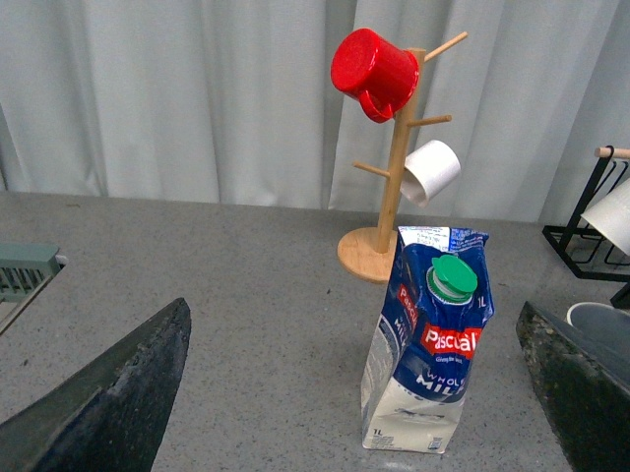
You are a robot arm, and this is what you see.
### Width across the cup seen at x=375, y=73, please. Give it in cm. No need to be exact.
approx. 9 cm

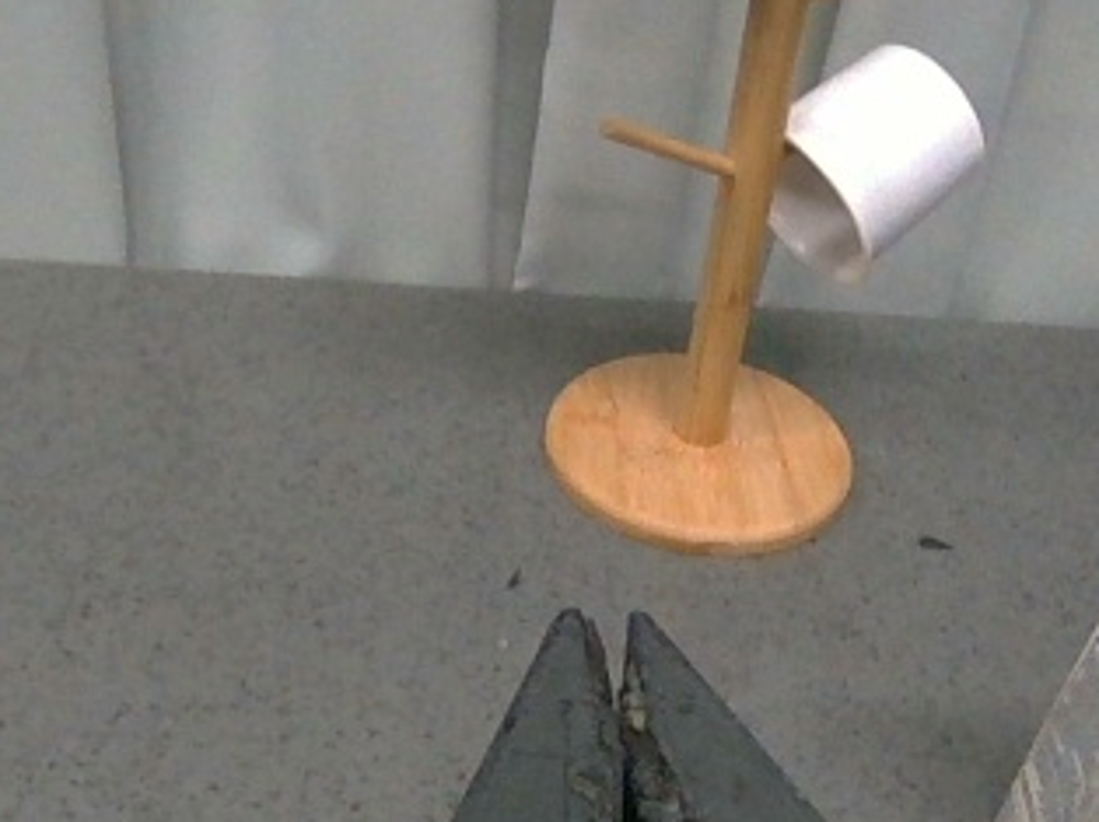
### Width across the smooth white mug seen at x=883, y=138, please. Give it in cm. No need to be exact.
approx. 6 cm

